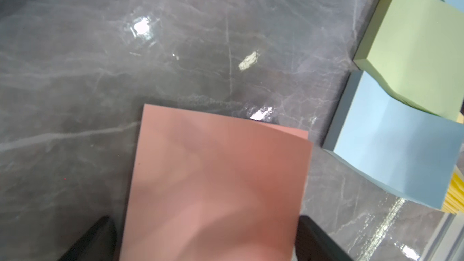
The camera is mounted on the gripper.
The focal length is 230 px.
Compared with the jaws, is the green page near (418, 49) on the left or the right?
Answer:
Right.
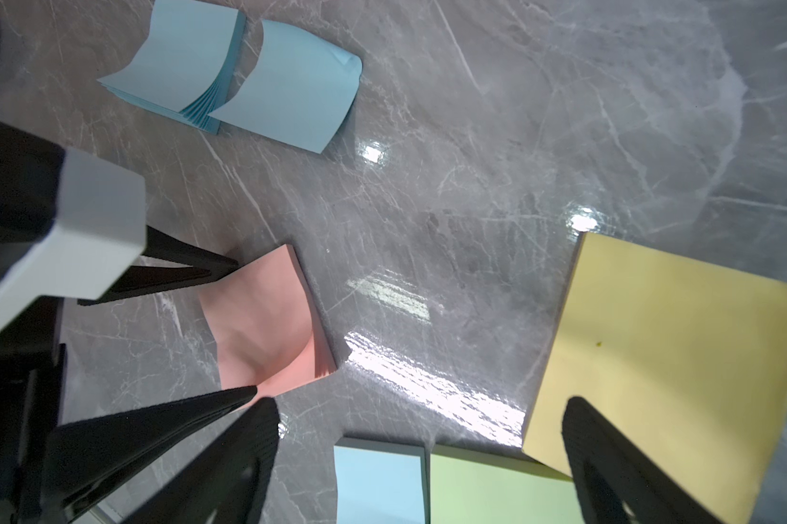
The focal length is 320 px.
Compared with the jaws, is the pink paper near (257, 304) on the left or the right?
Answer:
Left.
